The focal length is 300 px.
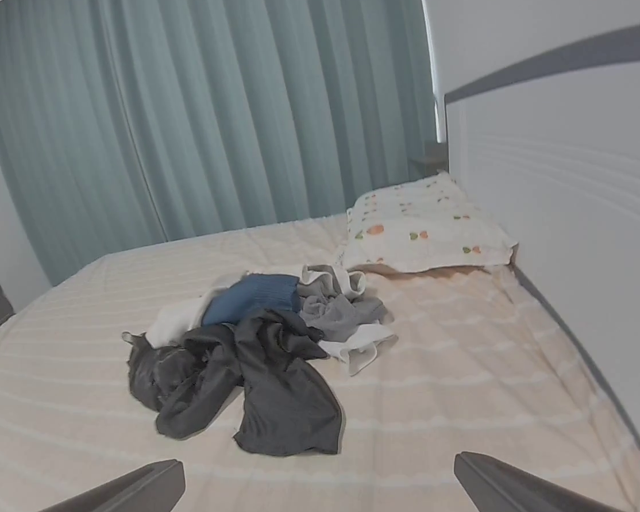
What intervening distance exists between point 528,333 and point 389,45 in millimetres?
1482

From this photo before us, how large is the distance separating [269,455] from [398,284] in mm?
456

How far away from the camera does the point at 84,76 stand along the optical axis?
4.967 ft

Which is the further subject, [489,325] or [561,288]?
[489,325]

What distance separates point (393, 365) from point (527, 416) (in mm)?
209

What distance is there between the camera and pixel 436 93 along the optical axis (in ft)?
4.47

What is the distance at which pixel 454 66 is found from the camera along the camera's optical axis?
3.180 feet

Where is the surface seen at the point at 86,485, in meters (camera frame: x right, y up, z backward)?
(-0.345, -0.316, -0.274)

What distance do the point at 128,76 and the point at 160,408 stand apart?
1.96 m

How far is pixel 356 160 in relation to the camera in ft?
5.25

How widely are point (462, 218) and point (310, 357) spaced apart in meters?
0.52

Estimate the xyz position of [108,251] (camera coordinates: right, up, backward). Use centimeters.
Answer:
(-163.9, 8.9, -203.1)

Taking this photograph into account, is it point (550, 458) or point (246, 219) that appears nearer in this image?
point (550, 458)

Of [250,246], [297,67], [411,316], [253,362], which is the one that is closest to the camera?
[253,362]

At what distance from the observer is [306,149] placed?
158.7 centimetres

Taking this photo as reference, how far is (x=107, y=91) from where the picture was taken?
155.0 cm

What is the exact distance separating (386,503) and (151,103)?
2.07m

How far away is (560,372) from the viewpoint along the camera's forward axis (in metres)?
0.34

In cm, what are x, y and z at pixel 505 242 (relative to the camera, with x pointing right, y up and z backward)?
(42.2, 4.3, -62.4)

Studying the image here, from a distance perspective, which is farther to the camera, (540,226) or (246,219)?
(246,219)

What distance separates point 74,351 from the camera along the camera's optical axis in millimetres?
634

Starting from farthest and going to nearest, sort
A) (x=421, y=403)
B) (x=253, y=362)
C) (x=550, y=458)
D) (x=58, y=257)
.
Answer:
(x=58, y=257), (x=253, y=362), (x=421, y=403), (x=550, y=458)

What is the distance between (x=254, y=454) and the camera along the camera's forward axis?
318 mm
